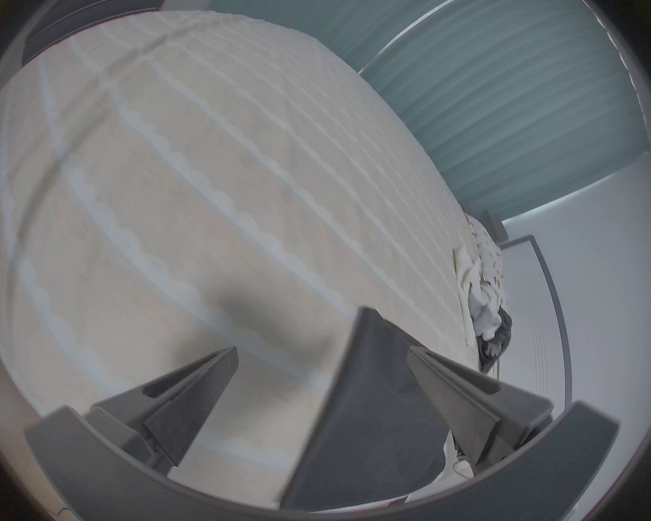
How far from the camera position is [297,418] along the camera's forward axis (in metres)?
0.122

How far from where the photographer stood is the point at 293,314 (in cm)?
15.4

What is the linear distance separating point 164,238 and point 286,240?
103 millimetres

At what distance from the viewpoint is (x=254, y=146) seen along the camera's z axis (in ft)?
0.582

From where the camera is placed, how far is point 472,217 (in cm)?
111.0

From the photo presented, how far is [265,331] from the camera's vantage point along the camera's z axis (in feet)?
0.438

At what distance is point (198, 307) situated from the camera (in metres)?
0.109

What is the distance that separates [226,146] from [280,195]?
0.079 m

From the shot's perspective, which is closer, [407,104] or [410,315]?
[410,315]

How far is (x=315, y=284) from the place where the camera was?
17.7cm

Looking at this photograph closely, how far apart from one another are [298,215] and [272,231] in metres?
0.037

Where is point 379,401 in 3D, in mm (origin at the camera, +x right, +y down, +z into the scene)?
(59, 151, 165)

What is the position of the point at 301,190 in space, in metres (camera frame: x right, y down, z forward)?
(-0.027, -0.080, 0.201)

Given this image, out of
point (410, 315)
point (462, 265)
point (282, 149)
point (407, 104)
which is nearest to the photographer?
point (282, 149)

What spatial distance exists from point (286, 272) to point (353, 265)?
8.9cm

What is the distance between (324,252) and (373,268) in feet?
0.264

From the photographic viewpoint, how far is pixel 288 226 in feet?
0.580

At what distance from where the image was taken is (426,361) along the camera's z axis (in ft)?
0.255

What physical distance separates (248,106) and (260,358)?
11.42 inches

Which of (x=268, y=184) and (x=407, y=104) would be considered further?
(x=407, y=104)

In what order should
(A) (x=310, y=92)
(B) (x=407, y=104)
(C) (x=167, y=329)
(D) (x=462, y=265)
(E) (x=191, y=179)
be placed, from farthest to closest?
(B) (x=407, y=104), (D) (x=462, y=265), (A) (x=310, y=92), (E) (x=191, y=179), (C) (x=167, y=329)

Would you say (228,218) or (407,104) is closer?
(228,218)

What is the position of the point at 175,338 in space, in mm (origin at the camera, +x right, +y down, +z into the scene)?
(-97, 51, 92)
